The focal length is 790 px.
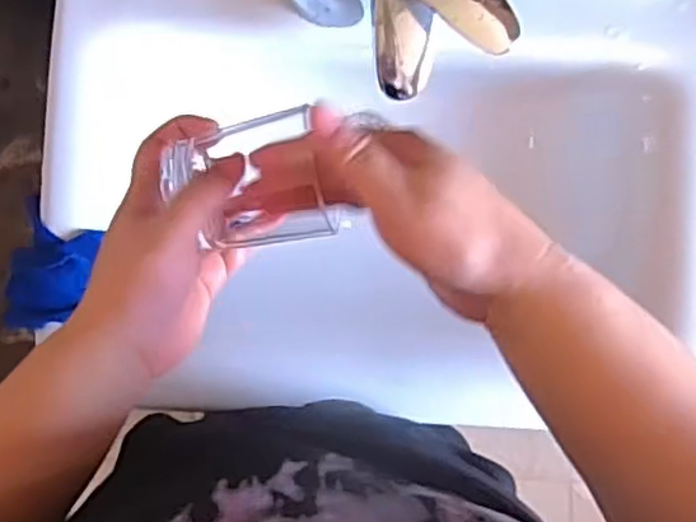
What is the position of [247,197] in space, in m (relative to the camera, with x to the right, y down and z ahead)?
(-0.058, -0.036, 0.443)

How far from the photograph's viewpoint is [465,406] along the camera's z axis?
61.2 cm

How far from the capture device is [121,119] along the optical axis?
631 mm

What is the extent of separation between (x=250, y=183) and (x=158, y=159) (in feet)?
0.183

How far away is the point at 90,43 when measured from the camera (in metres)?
0.614

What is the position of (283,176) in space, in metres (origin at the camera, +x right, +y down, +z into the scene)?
(-0.036, -0.047, 0.427)

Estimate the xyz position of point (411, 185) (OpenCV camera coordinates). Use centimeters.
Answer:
(2.7, -3.4, 35.6)

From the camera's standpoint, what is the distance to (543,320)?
0.368 m

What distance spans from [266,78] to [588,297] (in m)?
0.395

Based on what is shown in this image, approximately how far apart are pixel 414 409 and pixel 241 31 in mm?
338

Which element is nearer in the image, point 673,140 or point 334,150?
point 334,150

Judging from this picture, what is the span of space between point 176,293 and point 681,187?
475 mm

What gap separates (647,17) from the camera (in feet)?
2.238

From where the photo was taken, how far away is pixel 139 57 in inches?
24.90

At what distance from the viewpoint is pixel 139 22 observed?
627 mm

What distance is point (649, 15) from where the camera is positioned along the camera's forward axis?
2.237 feet

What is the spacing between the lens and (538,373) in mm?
388

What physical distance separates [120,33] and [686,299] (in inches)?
20.30

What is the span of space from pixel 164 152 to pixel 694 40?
1.557 ft
